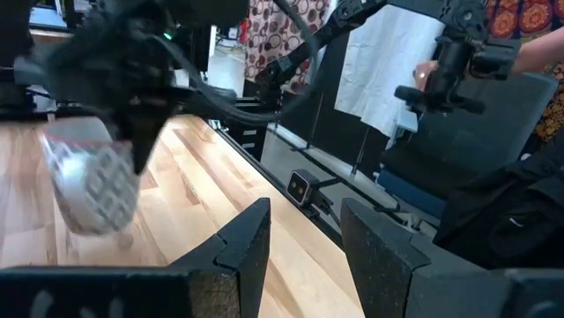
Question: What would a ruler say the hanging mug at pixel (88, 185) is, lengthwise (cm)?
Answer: 11.5 centimeters

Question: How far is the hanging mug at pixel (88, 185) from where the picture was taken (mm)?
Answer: 245 millimeters

